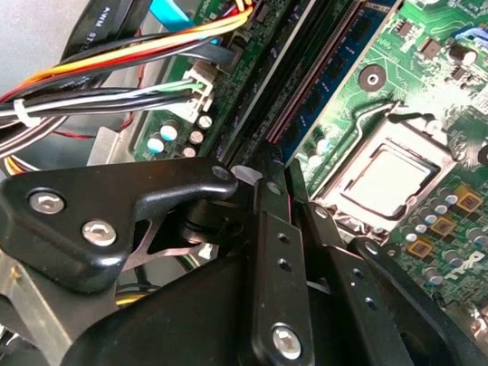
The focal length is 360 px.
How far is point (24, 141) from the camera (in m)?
0.124
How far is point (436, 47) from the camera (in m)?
0.149
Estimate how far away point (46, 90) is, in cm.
11.3
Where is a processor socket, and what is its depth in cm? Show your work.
Position in the image: (397, 166)
Opposite edges: (351, 216), (426, 135)
Apparent size = √((426 - 351)² + (216 - 135)²) = 110 px
True size ≈ 5.5 cm
Distance from the camera = focal length · true size / apparent size = 360 · 5.5 / 110 = 18.0 cm
